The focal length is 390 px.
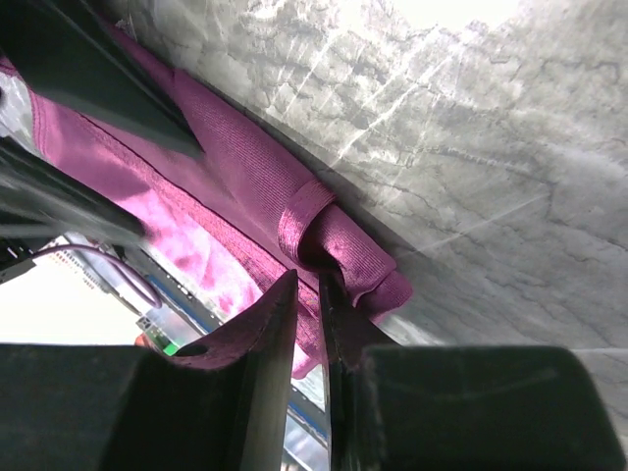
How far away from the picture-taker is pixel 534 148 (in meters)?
0.07

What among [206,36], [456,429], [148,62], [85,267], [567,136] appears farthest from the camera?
[85,267]

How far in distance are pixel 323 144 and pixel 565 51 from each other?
0.199 ft

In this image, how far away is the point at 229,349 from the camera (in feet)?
0.25

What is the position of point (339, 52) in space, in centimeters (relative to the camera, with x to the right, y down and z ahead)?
(0.4, -3.9, 8.3)

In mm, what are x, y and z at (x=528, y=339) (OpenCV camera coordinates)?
(56, 29, 103)

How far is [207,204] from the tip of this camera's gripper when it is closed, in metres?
0.06

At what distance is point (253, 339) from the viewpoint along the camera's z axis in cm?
8.3

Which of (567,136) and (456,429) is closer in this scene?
(456,429)

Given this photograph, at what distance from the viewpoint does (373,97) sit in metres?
0.09

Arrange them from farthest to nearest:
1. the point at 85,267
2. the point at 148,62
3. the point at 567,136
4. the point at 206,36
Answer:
the point at 85,267, the point at 148,62, the point at 206,36, the point at 567,136

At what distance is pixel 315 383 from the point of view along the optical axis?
0.28 meters

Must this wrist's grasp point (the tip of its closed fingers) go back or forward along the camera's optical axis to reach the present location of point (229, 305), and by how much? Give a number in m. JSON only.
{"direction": "forward", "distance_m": 0.081}

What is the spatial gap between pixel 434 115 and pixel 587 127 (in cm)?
2.7

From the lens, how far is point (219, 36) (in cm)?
10.4

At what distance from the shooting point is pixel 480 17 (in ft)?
0.20

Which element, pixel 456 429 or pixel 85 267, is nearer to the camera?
pixel 456 429

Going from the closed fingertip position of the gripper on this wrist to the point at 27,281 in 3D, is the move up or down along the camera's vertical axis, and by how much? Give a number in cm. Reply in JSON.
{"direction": "down", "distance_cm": 10.0}

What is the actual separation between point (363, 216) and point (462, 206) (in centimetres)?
3.3

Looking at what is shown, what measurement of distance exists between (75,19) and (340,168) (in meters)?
0.09

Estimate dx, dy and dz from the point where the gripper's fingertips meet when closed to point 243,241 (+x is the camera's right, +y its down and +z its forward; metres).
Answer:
(-0.028, -0.015, 0.017)

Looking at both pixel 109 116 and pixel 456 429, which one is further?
pixel 109 116

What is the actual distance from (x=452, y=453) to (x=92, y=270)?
3.599ft

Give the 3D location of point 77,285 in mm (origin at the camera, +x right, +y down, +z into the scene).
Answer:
(-639, 136, 1000)

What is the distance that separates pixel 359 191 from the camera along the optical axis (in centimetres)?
10.9

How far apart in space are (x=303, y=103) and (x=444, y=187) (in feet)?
0.14

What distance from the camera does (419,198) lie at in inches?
3.77
